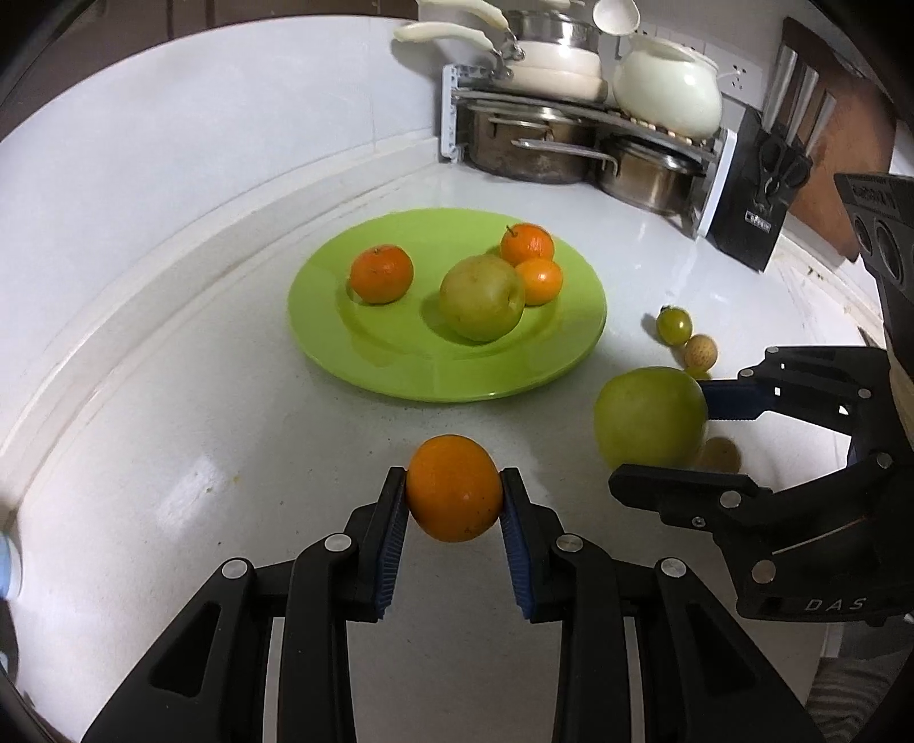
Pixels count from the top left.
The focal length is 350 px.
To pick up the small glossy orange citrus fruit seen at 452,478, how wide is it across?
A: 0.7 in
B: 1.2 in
B
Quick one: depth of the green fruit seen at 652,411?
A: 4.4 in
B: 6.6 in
A
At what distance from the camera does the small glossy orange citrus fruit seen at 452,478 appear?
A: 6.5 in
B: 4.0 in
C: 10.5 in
B
